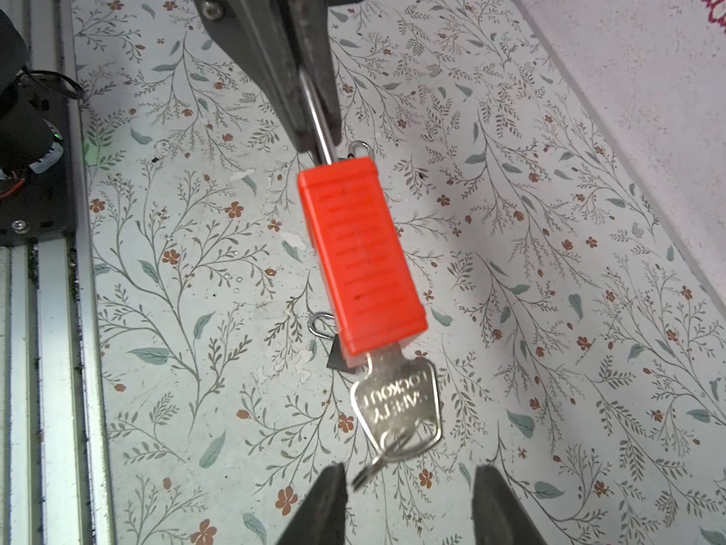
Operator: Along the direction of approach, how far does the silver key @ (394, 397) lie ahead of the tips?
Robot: That'd be 0.006m.
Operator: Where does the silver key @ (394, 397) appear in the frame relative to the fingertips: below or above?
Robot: In the frame, the silver key @ (394, 397) is above the fingertips.
